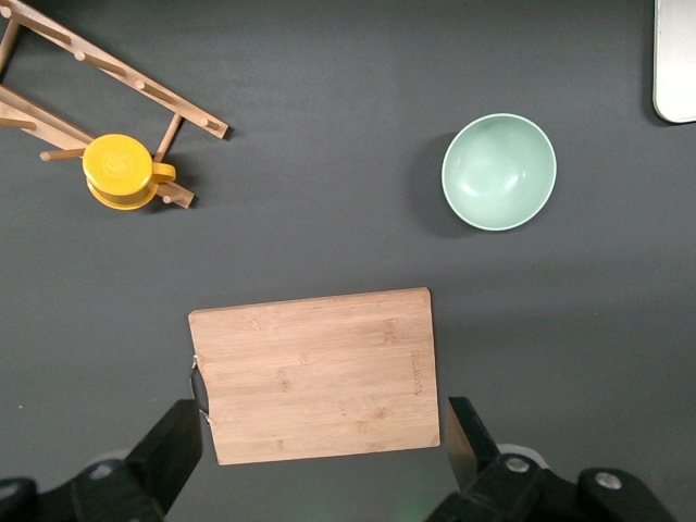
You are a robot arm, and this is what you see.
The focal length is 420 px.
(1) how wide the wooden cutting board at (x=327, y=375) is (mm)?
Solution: 323
